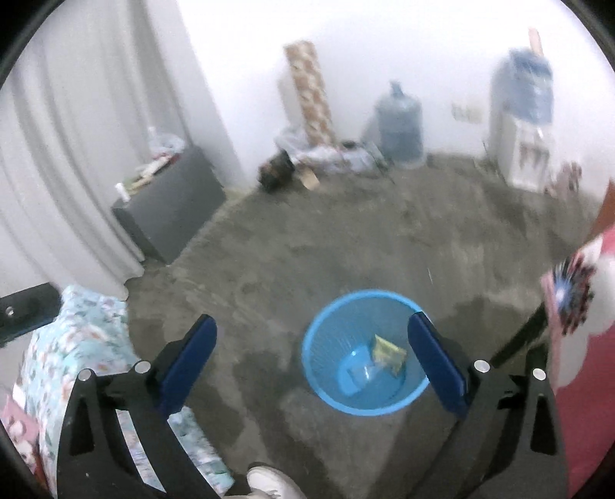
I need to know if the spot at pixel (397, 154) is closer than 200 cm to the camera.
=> yes
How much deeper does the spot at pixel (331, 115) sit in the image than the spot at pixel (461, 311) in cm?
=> 70.9
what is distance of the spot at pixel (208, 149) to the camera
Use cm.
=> 122.8
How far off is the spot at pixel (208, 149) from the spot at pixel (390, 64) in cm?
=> 116.1
